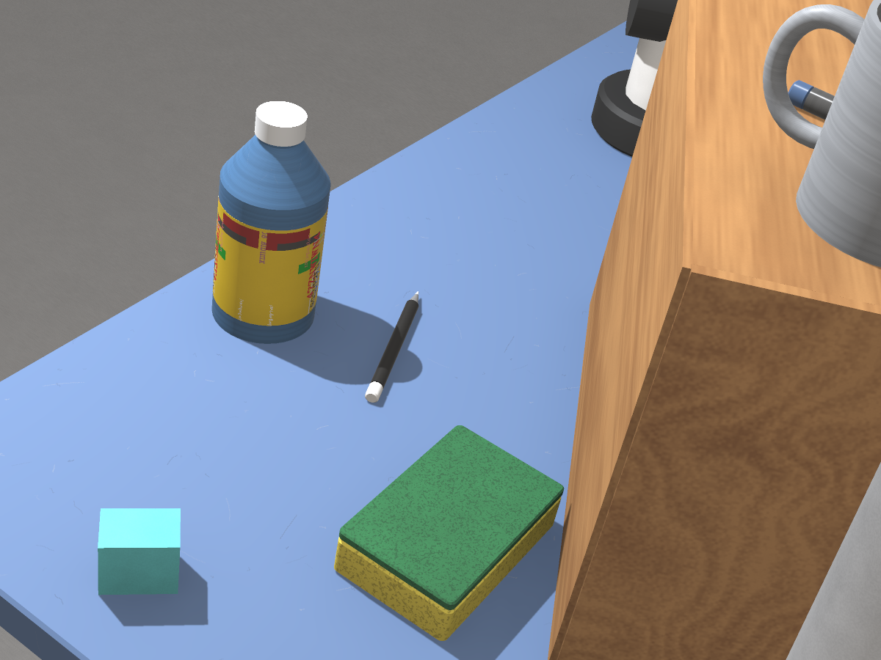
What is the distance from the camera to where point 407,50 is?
302.3 cm

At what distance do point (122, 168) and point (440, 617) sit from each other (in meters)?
1.957

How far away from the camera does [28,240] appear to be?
2.253 metres

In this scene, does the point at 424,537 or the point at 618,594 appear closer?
the point at 618,594

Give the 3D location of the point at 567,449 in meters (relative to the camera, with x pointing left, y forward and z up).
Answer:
(-0.078, 0.802, -0.074)

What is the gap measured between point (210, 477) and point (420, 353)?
0.176 meters

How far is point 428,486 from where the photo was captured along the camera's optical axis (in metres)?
0.714

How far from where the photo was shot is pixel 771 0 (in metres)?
0.734

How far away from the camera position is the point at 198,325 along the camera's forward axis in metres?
0.837

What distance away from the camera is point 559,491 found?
72.7 centimetres

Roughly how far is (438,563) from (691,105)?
0.262 metres

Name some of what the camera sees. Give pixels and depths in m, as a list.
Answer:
- sponge (448, 531): 0.691 m
- bottle (270, 231): 0.779 m

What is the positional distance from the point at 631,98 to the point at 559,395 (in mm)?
357

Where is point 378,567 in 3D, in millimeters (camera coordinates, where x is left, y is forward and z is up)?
(32, 674, -123)

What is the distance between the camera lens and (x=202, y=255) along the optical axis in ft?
7.539

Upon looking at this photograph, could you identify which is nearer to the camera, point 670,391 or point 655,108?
point 670,391

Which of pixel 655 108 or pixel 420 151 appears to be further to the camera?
pixel 420 151

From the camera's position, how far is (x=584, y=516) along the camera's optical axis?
657mm
